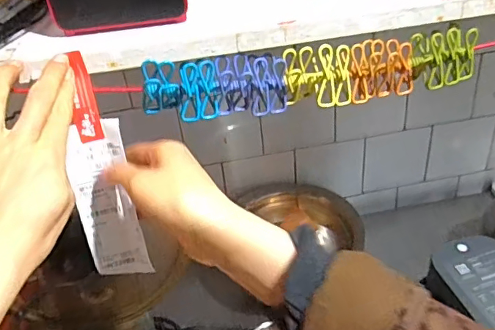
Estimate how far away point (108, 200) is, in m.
0.413
